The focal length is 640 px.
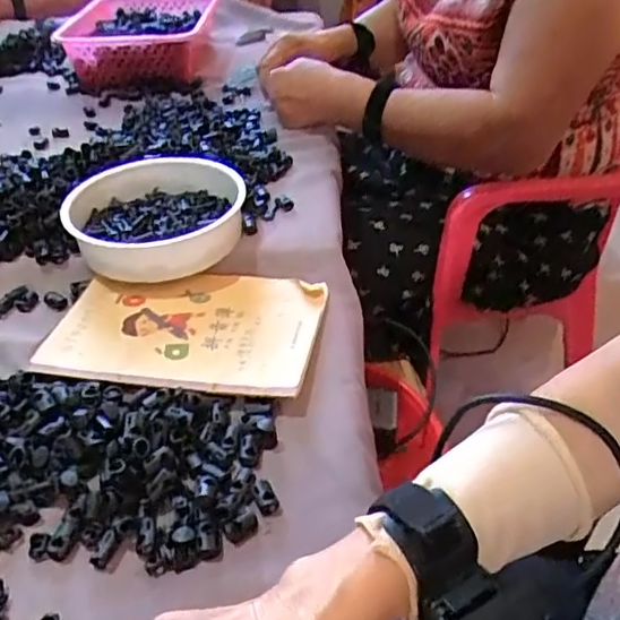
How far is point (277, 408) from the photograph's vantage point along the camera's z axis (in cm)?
46.2

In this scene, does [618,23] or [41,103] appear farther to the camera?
[41,103]

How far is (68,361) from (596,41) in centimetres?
59.4

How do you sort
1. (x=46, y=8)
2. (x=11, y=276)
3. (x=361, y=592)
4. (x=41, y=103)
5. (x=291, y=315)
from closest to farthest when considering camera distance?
(x=361, y=592) → (x=291, y=315) → (x=11, y=276) → (x=41, y=103) → (x=46, y=8)

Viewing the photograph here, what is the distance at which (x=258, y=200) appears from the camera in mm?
653

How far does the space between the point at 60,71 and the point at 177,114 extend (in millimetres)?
334

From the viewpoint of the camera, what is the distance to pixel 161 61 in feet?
3.35

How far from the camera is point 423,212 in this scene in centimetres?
84.5

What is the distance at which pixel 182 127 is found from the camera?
2.520ft

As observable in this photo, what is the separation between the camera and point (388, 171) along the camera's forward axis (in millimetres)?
869

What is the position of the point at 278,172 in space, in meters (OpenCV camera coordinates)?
(-0.035, -0.154, 0.722)

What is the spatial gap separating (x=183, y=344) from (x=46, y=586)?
0.654 ft

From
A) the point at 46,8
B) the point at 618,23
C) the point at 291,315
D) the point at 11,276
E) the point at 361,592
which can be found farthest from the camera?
the point at 46,8

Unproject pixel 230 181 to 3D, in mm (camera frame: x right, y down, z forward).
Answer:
(-75, -121, 608)

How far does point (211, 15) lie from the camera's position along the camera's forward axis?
119.6 cm

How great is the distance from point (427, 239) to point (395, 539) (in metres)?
0.59

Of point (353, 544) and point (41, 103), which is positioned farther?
point (41, 103)

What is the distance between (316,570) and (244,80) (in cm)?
87.2

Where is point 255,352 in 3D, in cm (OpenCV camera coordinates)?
(-4.2, 3.2, 49.2)

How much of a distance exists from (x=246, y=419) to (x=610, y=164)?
61.6 centimetres

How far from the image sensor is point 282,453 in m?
0.43

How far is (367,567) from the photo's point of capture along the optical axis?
28.9 cm

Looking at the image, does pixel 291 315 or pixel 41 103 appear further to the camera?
pixel 41 103
